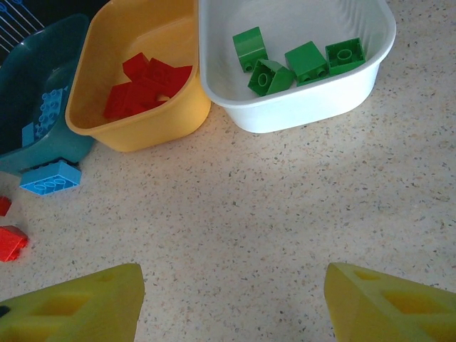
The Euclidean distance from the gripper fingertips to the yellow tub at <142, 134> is 23 centimeters.
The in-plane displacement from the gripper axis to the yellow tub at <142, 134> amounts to 9 centimeters to the left and 2 centimeters down.
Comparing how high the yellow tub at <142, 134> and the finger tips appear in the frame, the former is higher.
